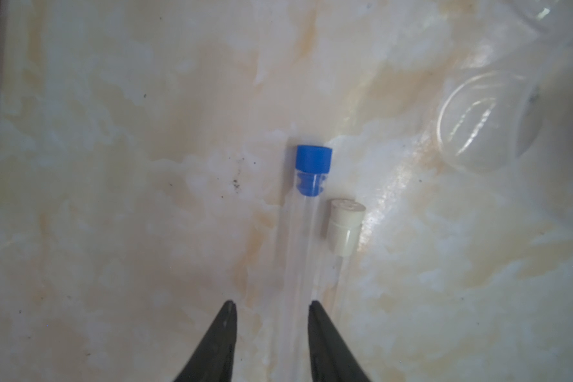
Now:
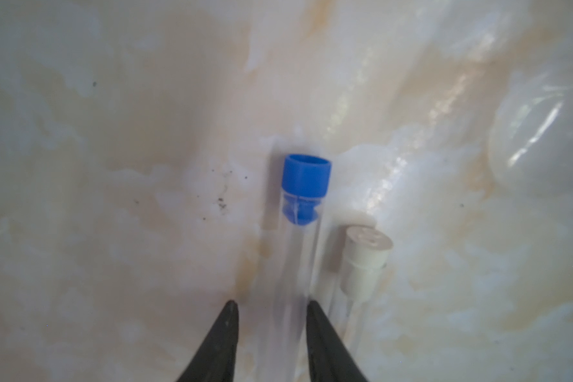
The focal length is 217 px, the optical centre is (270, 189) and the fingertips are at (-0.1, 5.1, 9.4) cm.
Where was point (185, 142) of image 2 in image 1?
[209, 137]
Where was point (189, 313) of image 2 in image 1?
[208, 279]
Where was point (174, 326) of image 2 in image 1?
[195, 291]
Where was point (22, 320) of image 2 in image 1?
[69, 290]
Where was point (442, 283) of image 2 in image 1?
[411, 246]
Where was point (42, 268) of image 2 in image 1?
[90, 242]
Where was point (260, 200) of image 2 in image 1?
[265, 181]
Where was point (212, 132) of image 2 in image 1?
[230, 129]
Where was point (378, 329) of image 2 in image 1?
[363, 289]
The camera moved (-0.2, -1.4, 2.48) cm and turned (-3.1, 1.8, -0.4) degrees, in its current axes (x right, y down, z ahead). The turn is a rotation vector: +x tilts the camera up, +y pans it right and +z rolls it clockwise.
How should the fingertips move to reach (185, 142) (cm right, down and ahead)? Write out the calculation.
Same point in image 1: (209, 137)
Lens distortion: small, but non-square pixels can throw off triangulation
Depth ≈ 8.1 cm
Right of the camera ≈ -3.2 cm
Down from the camera ≈ -1.6 cm
From the fingertips = (right, down, depth) − fingertips = (-3.2, -1.6, 8.1) − (-0.1, 5.1, 9.4) = (-3.1, -6.7, -1.3) cm
Is that point where the fingertips would close? no
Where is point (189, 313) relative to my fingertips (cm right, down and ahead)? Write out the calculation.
Same point in image 1: (208, 279)
Lens distortion: small
Without the rotation = (208, 279) rotated by (3.1, -1.8, 0.4) degrees = (201, 266)
Disparity in y = 266 − 313 = -47 px
Pixels from centre = 266 − 189 = 77 px
Depth = (focal length × move down − pixels from centre × move ahead) / disparity = (217 × (-1.4) − 77 × 2.48) / (-47) = (-303.8 − 190.96) / (-47) = -494.76 / (-47) = 10.5 cm
Right of the camera ≈ -3.9 cm
Down from the camera ≈ 5.6 cm
From the fingertips = (right, down, depth) − fingertips = (-3.9, 5.6, 10.5) − (-0.1, 5.1, 9.4) = (-3.8, 0.5, 1.1) cm
Is that point where the fingertips would close? maybe
